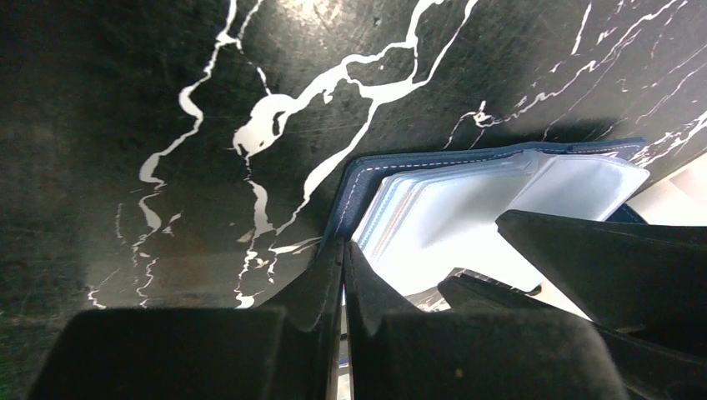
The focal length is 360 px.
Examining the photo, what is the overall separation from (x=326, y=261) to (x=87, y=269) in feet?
0.238

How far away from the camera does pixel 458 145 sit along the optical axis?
0.130 meters

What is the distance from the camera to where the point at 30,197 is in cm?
8.1

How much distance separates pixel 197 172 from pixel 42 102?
0.035m

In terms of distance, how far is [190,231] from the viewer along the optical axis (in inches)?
4.42

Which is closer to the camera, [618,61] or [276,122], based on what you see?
[276,122]

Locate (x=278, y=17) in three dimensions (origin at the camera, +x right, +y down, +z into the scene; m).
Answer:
(-0.013, -0.037, 0.070)

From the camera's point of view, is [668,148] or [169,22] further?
[668,148]

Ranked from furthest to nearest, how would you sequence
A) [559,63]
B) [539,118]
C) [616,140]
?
[616,140] → [539,118] → [559,63]

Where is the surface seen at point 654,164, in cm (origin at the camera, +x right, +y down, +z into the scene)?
(20.5, -2.6, 23.7)

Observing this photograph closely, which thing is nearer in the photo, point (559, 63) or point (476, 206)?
point (559, 63)

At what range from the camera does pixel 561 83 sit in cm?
12.3

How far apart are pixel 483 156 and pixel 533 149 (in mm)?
26

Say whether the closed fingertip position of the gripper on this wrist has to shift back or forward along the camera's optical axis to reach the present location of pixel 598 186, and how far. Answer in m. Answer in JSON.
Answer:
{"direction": "forward", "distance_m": 0.036}

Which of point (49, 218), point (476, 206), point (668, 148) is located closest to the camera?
point (49, 218)

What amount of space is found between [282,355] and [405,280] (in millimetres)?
158

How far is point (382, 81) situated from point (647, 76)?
0.399 ft

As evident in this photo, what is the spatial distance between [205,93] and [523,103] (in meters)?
0.104

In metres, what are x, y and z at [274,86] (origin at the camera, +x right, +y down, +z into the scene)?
(-0.016, -0.027, 0.082)

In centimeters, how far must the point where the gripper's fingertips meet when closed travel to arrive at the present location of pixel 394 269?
3.7

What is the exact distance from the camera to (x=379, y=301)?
84mm

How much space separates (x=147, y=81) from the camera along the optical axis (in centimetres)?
7.0

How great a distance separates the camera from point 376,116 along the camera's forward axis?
0.335 feet

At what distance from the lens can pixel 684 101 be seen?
174mm

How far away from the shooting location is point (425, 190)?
131 mm

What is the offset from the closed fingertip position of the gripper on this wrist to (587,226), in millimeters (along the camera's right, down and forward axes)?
(105, -8, 4)

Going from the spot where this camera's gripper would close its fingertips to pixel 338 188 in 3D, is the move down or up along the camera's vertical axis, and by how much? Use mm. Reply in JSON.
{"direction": "up", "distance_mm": 23}
